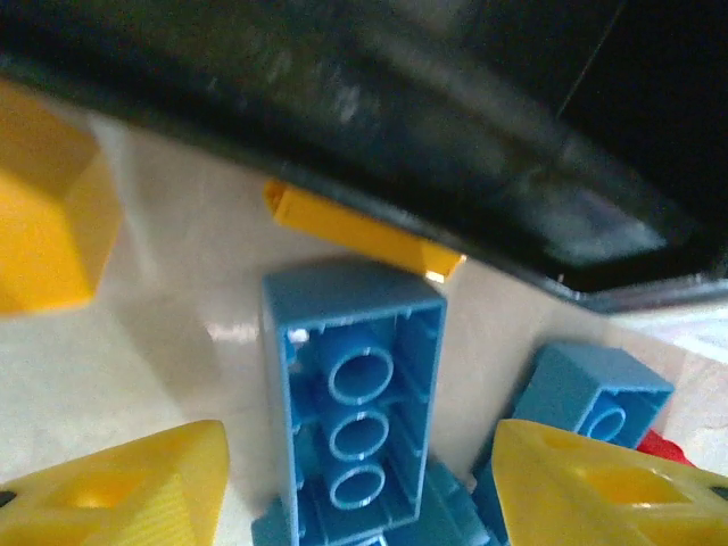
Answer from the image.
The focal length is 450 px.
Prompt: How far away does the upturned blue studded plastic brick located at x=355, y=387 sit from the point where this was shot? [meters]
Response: That's 0.088 m.

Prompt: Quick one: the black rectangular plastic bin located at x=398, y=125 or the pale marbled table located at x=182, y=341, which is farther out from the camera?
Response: The pale marbled table is further.

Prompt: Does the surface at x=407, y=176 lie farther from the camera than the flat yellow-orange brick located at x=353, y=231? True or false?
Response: False.

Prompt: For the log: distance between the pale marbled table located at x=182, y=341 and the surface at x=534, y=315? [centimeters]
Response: Best guess: 9.3 cm.

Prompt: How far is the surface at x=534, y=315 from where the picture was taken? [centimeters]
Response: It's about 12.7 cm away.

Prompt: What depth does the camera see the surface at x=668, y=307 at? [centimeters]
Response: Roughly 7.4 cm from the viewpoint.

